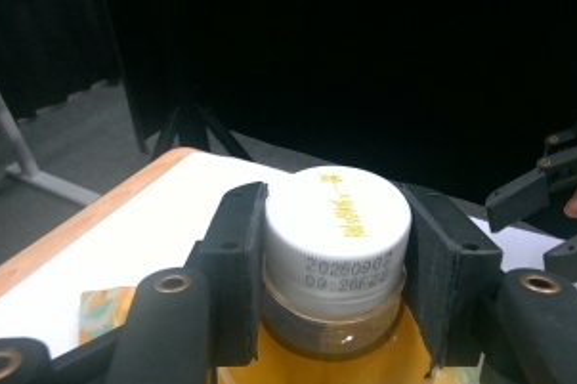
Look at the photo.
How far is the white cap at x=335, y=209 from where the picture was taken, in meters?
0.097m
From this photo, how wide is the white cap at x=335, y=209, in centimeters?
3.1cm
